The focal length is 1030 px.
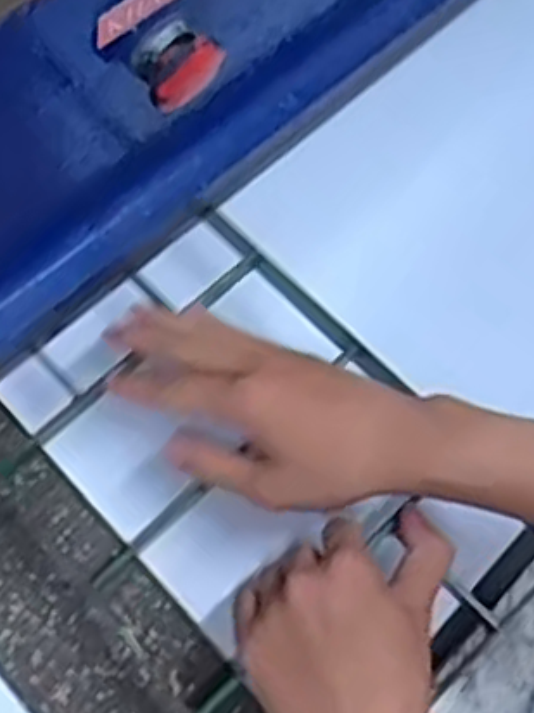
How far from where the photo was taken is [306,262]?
50.38 inches

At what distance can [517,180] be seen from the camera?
1146 millimetres

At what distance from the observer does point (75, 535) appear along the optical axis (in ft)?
1.976

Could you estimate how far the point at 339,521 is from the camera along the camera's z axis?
56.1cm

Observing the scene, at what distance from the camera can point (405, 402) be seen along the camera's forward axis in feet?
1.751

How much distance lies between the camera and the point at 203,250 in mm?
680

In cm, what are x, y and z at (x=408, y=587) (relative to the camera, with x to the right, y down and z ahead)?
(6.7, 11.0, 53.2)

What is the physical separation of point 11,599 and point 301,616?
0.177 m

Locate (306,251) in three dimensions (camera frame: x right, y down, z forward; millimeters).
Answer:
(48, -130, 1273)

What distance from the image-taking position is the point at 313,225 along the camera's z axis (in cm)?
126.1

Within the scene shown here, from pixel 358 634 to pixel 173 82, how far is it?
0.865 ft

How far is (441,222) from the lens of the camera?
1217 mm

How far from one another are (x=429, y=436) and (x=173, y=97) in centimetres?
20.5

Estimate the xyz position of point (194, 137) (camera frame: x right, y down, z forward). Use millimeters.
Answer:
(-39, -118, 545)

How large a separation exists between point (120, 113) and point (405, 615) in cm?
27.4

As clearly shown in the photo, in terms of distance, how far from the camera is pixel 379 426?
0.522 meters
